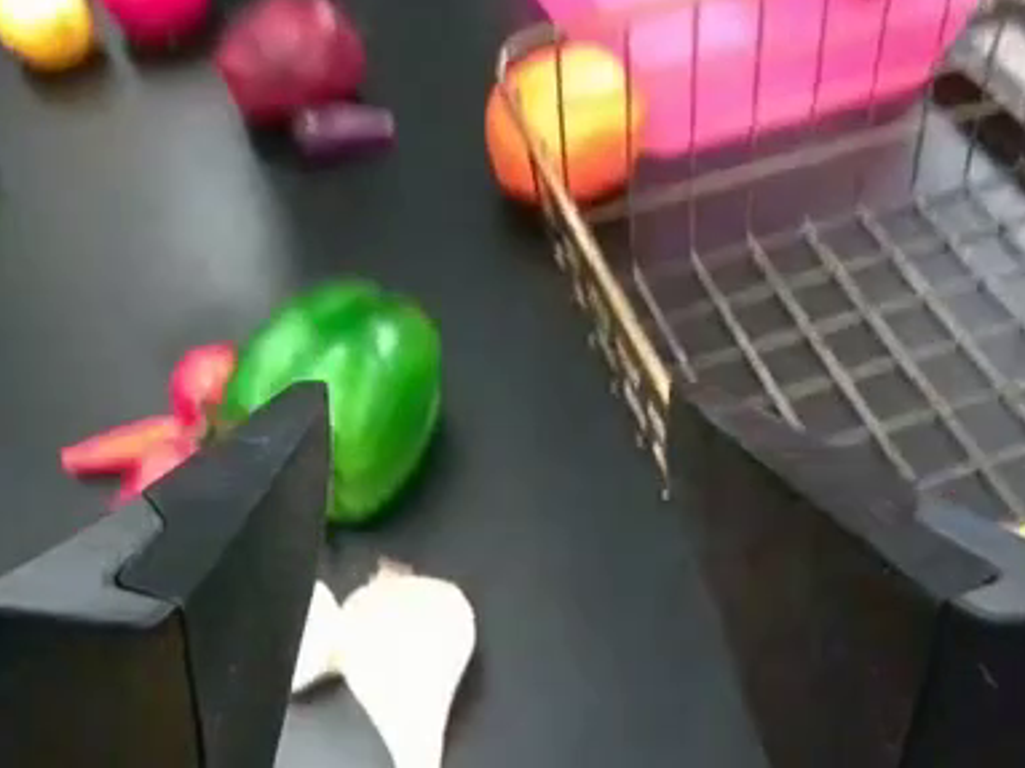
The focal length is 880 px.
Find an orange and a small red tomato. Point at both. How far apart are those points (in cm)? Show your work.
Orange: pixel (598, 103), depth ≈ 38.6 cm
Small red tomato: pixel (202, 375), depth ≈ 35.6 cm
Offset in the image plane ≈ 20.4 cm
Depth offset = 38.6 − 35.6 = 3.0 cm
Straight-line distance = √(offset in the image plane² + depth offset²) = √(20.4² + 3.0²) = 20.6 cm
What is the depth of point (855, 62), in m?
0.43
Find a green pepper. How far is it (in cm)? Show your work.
Location: (349, 338)
Edges: (269, 321), (422, 456)
Size in the image = √((422 − 269)² + (456 − 321)²) = 204 px
Physical size ≈ 7.3 cm
Distance from the camera = focal length × physical size ÷ size in the image = 880 × 7.3 ÷ 204 = 31.5 cm
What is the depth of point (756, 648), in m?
0.09
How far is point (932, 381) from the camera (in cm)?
35.0
